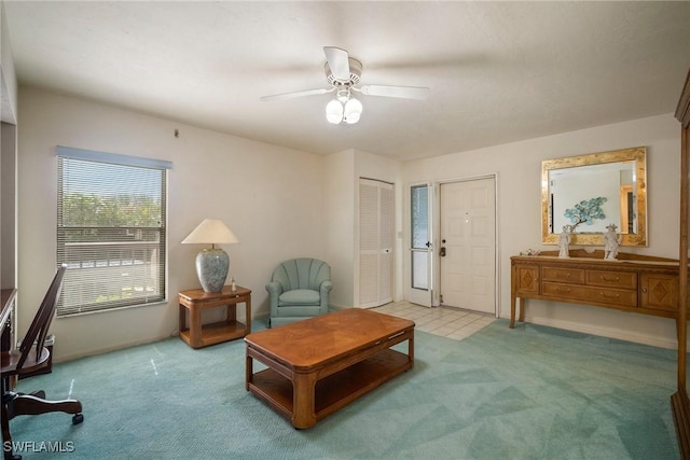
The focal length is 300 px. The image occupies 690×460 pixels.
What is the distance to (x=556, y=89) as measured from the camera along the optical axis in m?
2.63

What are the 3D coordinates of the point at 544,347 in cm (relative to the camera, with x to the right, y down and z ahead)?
(207, 122, 315)

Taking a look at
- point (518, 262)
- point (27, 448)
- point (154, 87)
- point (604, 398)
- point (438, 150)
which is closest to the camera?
point (27, 448)

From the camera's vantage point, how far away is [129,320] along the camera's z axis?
316cm

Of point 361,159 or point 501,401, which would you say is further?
point 361,159

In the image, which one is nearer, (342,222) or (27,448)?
(27,448)

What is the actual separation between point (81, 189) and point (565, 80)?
4.39 meters

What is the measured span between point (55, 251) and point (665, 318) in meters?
5.96

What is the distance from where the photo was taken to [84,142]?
2.89 meters

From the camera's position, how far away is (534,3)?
1656 mm

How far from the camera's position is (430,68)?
2289mm

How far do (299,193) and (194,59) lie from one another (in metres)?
2.60

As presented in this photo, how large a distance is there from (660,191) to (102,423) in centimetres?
525

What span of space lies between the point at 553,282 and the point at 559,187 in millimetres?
1197

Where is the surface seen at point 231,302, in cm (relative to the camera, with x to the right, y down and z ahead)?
(-124, 79, 332)

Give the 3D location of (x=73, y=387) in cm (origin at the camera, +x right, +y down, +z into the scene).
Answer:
(-207, 120, 232)

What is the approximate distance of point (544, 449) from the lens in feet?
5.53

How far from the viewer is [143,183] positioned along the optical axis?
128 inches

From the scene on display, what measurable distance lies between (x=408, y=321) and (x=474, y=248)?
7.99 ft

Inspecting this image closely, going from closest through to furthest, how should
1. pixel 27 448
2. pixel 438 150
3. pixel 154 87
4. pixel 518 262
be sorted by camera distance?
1. pixel 27 448
2. pixel 154 87
3. pixel 518 262
4. pixel 438 150

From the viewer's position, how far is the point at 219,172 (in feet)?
12.5

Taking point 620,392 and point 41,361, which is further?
point 620,392

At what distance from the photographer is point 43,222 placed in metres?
2.71
